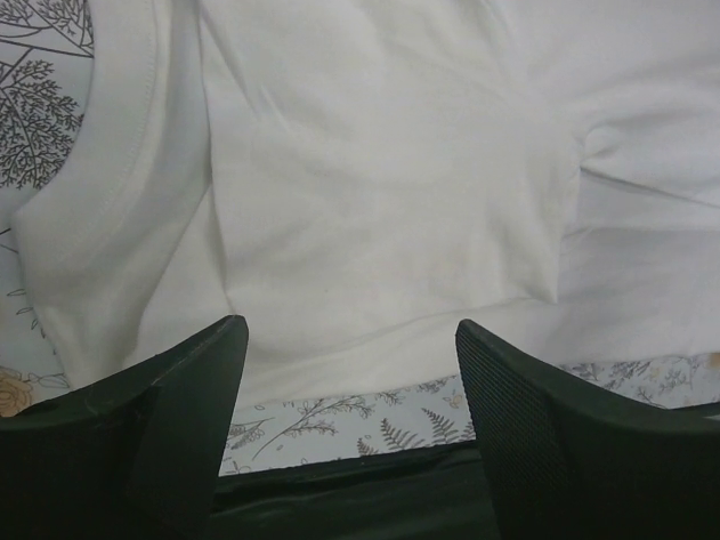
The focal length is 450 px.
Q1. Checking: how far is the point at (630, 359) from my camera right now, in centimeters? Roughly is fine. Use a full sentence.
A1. The range from the camera to the point at (630, 359) is 37 centimeters.

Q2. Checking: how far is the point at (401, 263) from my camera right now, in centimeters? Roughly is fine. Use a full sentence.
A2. The range from the camera to the point at (401, 263) is 24 centimeters.

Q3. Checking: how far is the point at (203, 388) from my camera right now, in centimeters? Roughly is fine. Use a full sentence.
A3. The range from the camera to the point at (203, 388) is 11 centimeters.

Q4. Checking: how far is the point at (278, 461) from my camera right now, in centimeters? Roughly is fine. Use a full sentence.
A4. The range from the camera to the point at (278, 461) is 26 centimeters.

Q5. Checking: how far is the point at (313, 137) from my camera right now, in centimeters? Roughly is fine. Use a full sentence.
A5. The range from the camera to the point at (313, 137) is 20 centimeters.

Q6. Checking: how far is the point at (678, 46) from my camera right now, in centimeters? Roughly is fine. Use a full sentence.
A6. The range from the camera to the point at (678, 46) is 27 centimeters.

